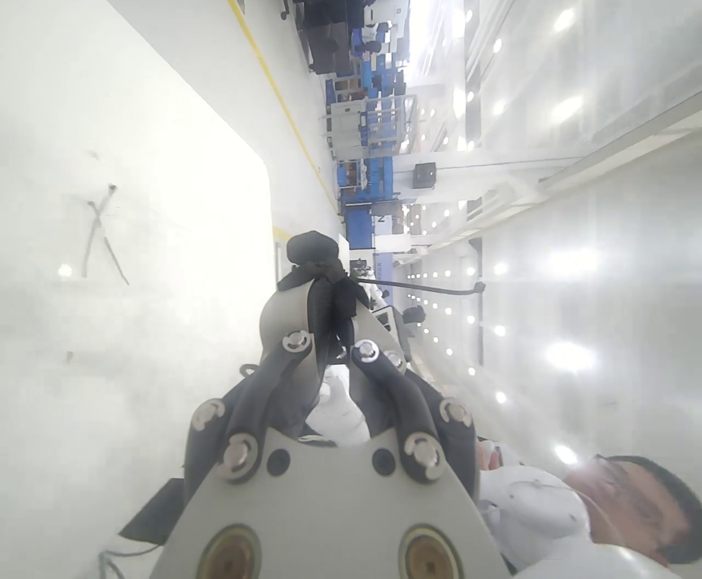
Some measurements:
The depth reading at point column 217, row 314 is 46.4 cm.
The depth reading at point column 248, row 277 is 58.4 cm.
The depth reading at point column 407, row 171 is 539.2 cm.
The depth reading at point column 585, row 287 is 346.3 cm.
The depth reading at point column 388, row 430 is 7.0 cm.
